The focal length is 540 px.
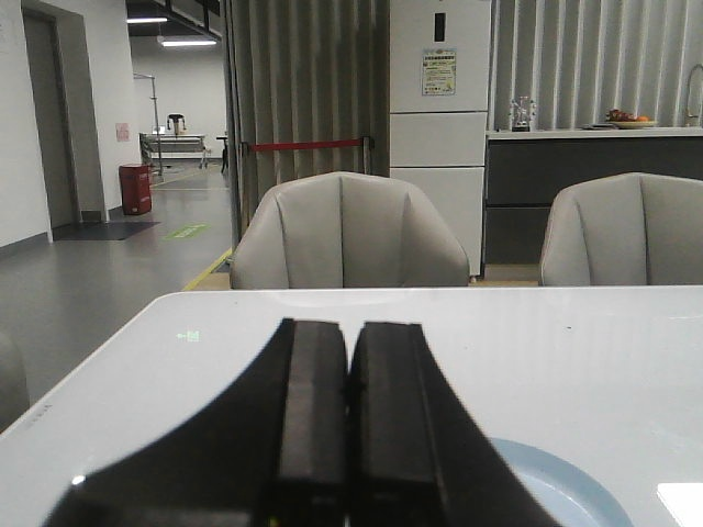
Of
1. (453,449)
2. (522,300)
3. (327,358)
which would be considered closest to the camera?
(453,449)

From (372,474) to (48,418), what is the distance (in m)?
0.572

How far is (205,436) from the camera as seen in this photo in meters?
0.074

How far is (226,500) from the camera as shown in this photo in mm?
63

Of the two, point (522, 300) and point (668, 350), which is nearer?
point (668, 350)

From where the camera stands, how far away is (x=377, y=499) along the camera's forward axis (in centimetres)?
7.0

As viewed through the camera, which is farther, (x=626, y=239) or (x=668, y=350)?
(x=626, y=239)

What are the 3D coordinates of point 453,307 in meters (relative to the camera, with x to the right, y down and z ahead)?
(0.155, 0.106, 0.828)

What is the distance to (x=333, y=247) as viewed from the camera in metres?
1.204

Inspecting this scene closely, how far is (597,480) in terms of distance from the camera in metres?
0.403

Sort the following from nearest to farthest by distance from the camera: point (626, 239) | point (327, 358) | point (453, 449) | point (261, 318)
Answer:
point (453, 449), point (327, 358), point (261, 318), point (626, 239)

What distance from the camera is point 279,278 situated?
1.134 meters

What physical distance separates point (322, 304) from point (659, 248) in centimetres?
70.6

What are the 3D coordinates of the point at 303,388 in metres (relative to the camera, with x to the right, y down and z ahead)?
(-0.008, 0.025, 0.089)

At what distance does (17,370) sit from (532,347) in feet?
2.159

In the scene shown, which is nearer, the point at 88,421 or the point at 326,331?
the point at 326,331

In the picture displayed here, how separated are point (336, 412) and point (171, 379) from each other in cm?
58.3

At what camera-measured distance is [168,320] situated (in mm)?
801

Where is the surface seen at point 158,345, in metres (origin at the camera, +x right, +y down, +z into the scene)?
(-0.254, 0.139, 0.710)

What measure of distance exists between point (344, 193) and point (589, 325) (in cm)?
62.5

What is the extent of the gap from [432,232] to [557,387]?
587 millimetres

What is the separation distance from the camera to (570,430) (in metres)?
0.499

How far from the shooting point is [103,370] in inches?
25.19
